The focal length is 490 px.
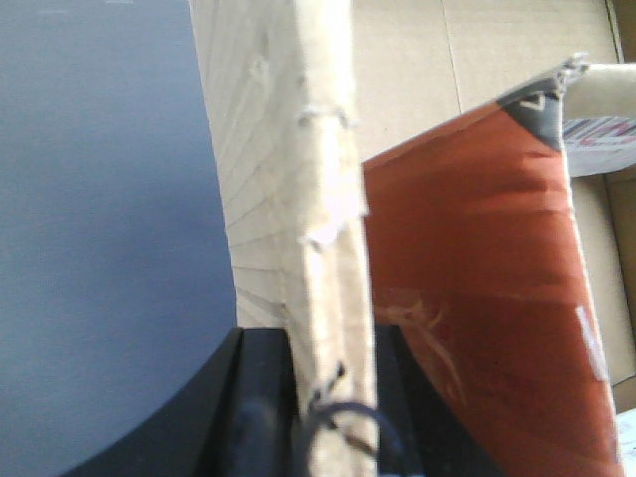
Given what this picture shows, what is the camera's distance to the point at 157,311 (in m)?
0.471

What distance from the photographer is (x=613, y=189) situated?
32.2 centimetres

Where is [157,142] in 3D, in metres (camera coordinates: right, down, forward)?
(-0.177, -0.106, 0.540)

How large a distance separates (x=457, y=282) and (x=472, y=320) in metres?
0.012

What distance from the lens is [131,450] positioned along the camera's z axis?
0.071 metres

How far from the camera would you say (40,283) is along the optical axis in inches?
17.71

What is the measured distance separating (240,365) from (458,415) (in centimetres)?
11.3

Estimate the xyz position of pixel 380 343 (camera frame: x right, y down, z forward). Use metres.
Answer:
(0.012, 0.020, 0.097)

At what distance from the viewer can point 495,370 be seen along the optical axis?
15.2 cm

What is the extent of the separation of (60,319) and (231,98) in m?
0.392

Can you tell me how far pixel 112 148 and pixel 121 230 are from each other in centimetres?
9.8

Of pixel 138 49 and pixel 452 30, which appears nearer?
pixel 452 30

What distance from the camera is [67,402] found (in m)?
0.426

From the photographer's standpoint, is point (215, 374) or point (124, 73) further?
point (124, 73)

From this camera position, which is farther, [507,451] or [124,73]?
[124,73]

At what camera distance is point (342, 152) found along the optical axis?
77 millimetres

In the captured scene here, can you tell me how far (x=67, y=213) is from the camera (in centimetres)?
48.5

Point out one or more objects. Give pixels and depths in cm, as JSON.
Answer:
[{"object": "grey floor", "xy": [97, 220], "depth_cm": 49.4}, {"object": "red-brown sheet", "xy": [478, 290], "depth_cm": 14.9}, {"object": "plain brown cardboard box", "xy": [282, 199], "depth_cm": 9.5}]
